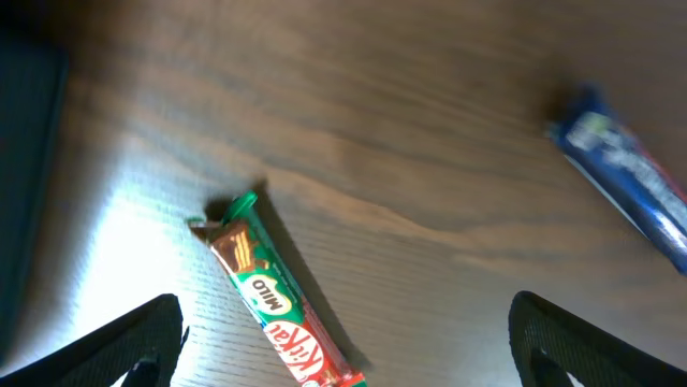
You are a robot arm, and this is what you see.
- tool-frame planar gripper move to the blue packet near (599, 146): Right: 6 inches, up: 1 inch
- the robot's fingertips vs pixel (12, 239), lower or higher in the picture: Lower
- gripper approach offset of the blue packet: 4 inches
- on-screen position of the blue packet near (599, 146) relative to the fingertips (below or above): Above
